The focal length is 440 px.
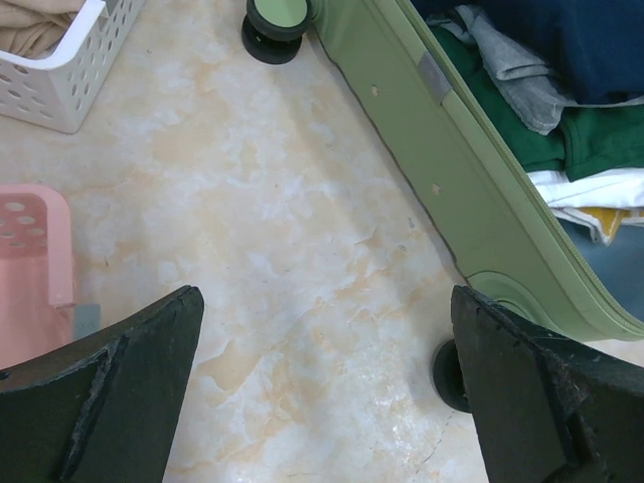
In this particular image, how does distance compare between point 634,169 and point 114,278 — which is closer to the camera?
point 114,278

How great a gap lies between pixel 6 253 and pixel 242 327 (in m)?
0.16

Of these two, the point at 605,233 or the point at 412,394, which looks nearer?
the point at 412,394

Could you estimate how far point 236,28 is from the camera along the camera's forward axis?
40.2cm

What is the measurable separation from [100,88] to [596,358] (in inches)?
14.55

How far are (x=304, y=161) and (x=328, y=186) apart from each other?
30 mm

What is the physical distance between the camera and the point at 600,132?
307 millimetres

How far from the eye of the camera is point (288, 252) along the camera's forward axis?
0.34 metres

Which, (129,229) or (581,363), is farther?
(129,229)

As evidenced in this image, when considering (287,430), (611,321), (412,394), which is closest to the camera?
(611,321)

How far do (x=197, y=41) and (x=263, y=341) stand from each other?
26.9 centimetres

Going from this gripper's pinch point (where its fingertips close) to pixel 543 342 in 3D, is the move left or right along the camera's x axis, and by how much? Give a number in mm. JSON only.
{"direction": "right", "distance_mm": 47}

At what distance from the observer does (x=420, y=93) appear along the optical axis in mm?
304

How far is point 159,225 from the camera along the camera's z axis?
1.042ft

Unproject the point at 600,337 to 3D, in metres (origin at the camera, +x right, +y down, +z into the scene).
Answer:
(0.168, 0.058, 0.258)

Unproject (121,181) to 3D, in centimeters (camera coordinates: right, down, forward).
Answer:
(-14.9, -4.4, 32.2)

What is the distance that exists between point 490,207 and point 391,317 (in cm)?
11.1

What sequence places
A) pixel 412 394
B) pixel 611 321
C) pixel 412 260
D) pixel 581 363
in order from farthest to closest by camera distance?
1. pixel 412 260
2. pixel 412 394
3. pixel 611 321
4. pixel 581 363

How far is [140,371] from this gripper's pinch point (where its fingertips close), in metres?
0.07

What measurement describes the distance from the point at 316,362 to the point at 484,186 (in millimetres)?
167

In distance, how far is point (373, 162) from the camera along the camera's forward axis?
385mm

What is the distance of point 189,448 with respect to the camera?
271 millimetres

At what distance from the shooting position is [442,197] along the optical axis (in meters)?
0.33

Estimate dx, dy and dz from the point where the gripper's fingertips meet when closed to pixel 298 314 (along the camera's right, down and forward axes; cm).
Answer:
(-1.8, 3.4, 17.0)

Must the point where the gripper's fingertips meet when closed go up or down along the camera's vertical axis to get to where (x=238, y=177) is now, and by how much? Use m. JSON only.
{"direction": "up", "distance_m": 0.070}

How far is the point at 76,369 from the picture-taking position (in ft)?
0.26

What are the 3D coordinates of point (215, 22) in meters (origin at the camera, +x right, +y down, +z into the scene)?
(-0.098, -0.202, 0.399)
